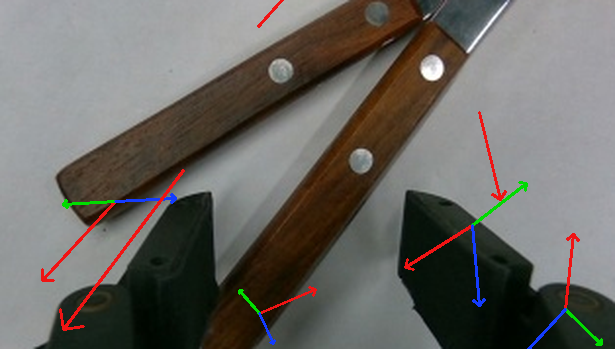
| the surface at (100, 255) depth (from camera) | 0.11 m |
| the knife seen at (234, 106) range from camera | 0.10 m |
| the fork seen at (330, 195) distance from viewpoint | 0.11 m |
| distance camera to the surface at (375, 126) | 0.11 m |
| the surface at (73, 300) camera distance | 0.06 m |
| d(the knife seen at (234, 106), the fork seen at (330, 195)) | 0.03 m |
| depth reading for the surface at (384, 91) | 0.11 m |
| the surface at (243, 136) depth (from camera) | 0.11 m |
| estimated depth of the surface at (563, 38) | 0.12 m |
